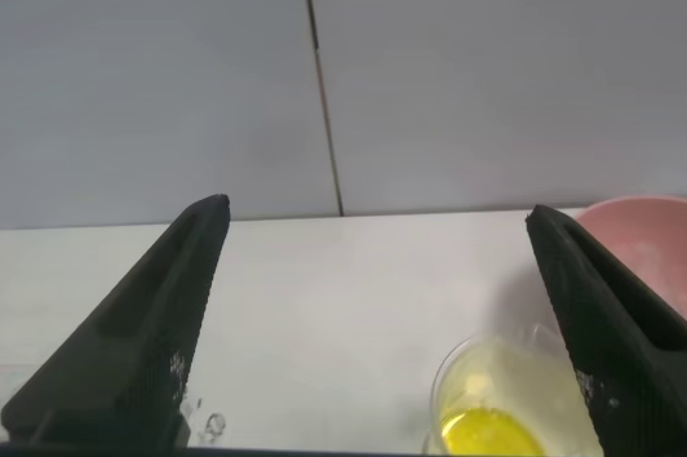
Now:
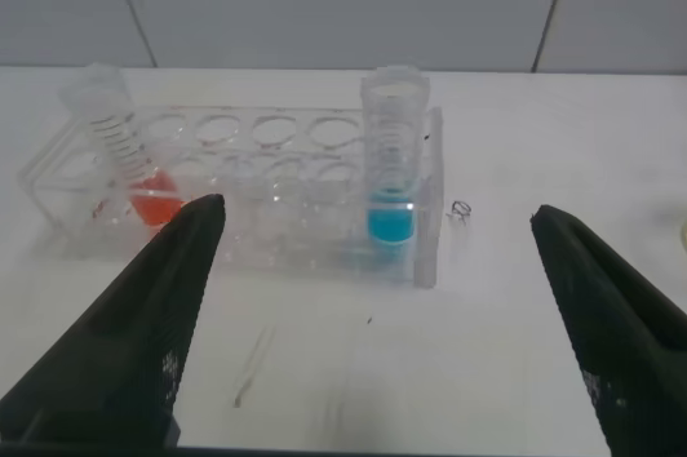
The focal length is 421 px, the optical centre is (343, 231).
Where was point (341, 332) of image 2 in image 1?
out of view
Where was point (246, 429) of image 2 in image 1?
out of view
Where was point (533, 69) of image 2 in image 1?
[338, 207]
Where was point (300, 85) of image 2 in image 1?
[106, 246]
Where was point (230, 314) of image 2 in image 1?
out of view
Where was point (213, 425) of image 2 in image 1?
out of view
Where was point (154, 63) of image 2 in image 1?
out of view
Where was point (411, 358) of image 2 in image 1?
out of view
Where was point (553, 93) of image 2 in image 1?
[350, 240]
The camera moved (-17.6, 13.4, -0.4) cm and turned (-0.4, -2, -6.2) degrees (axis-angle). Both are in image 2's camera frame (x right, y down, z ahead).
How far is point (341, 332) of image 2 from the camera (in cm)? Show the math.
Match in image 1: out of view, so can't triangulate
Depth by eye ≈ 24.1 cm
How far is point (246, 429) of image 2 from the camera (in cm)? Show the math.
Match in image 1: out of view, so can't triangulate
Depth by eye ≈ 20.8 cm
